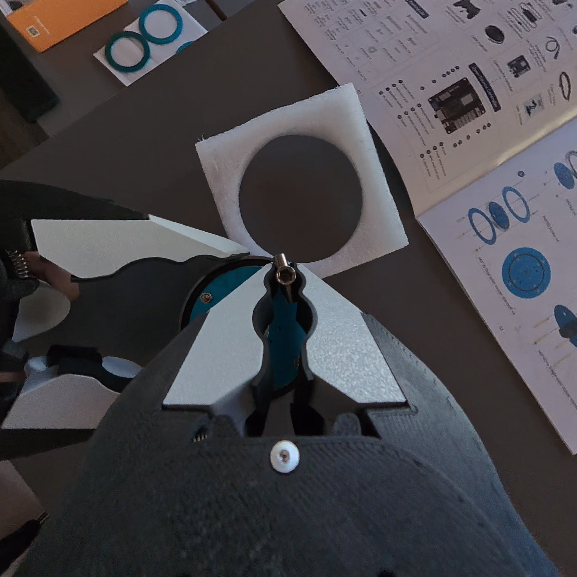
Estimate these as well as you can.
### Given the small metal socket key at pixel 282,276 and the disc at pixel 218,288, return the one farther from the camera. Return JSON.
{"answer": "disc"}

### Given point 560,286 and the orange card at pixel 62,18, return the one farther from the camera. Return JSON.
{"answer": "orange card at pixel 62,18"}

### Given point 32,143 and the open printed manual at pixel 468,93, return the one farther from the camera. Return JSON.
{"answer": "point 32,143"}

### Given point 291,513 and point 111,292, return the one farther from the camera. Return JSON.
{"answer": "point 111,292"}

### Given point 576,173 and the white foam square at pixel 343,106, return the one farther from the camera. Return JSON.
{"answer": "point 576,173"}

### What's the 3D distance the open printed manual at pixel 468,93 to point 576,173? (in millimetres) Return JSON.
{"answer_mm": 110}

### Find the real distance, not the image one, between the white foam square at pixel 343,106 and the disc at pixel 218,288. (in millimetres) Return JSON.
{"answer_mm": 147}

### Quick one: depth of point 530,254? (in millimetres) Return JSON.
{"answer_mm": 189}

